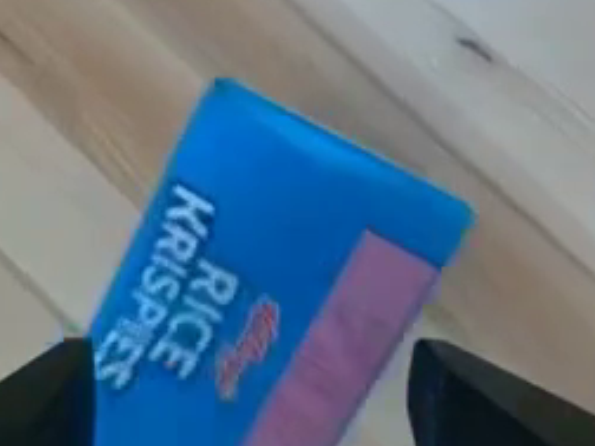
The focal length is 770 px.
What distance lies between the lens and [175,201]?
11.6 centimetres

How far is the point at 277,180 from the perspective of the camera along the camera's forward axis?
114 mm

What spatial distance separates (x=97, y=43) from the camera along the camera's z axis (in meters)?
0.237

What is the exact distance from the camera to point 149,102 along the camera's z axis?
0.778 ft

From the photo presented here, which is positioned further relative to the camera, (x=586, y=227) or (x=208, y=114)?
(x=586, y=227)

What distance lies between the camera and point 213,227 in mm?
115

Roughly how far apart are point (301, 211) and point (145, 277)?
26 mm

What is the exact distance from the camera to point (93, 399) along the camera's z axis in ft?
0.315

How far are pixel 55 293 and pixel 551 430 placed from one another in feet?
0.653

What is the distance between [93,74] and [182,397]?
0.497 ft

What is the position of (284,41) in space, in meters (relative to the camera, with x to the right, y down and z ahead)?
(-0.005, -0.054, 0.230)

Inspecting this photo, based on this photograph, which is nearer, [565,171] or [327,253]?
[327,253]

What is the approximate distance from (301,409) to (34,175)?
0.162 meters

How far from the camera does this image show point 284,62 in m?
0.231

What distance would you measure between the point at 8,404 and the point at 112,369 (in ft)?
0.130

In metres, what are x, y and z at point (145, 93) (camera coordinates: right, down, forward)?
(-0.049, -0.041, 0.237)

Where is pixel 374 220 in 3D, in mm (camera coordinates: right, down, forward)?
(11, 0, 114)

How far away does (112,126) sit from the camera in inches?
9.43

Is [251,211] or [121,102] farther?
[121,102]

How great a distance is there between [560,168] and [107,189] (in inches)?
5.30

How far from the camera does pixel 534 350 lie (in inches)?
9.06
